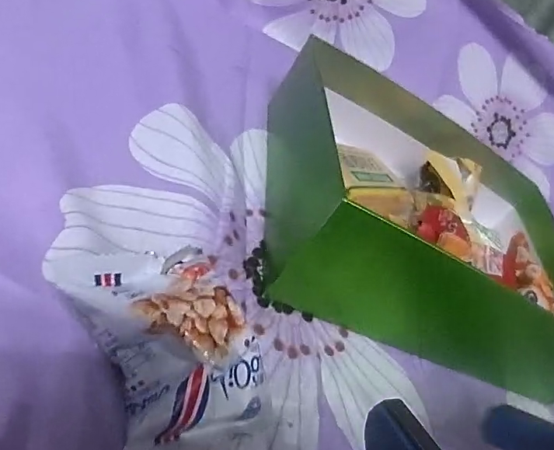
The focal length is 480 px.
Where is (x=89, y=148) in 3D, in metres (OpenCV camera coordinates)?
(-0.089, -0.038, 0.216)

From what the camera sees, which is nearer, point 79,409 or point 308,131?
point 79,409

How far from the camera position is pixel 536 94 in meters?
0.569

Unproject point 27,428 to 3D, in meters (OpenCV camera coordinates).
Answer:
(-0.072, 0.060, 0.118)

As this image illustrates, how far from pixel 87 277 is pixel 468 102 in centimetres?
53.5

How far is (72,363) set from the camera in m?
0.141

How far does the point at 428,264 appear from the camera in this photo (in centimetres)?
19.9

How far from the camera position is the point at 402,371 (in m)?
0.234

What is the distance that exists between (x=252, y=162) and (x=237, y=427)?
165 mm

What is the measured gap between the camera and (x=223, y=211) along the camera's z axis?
231mm

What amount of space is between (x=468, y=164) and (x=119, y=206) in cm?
26.1

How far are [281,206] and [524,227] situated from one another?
27.2 cm

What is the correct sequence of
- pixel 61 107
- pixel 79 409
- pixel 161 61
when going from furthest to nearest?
pixel 161 61
pixel 61 107
pixel 79 409

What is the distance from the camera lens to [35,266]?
15.7 centimetres

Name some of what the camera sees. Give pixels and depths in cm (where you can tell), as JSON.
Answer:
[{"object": "green box", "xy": [422, 310], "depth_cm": 22.0}, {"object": "white snack packet", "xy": [181, 341]}]

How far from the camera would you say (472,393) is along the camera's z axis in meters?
0.255

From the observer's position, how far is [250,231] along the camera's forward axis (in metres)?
0.241

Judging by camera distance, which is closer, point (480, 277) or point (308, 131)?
point (480, 277)
